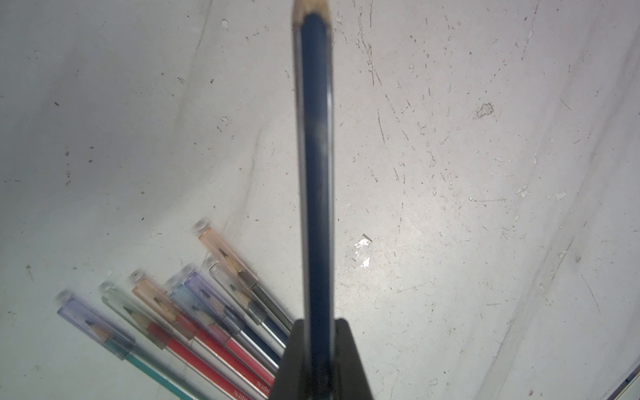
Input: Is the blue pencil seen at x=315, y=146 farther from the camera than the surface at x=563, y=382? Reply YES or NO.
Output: NO
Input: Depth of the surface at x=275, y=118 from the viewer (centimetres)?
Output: 18.0 cm
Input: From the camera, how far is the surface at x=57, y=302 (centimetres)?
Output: 17.8 cm
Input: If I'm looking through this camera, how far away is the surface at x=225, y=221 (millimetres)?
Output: 186 mm
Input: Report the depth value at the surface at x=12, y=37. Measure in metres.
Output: 0.150 m
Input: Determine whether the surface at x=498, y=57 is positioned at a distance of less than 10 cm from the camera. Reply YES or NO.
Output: NO
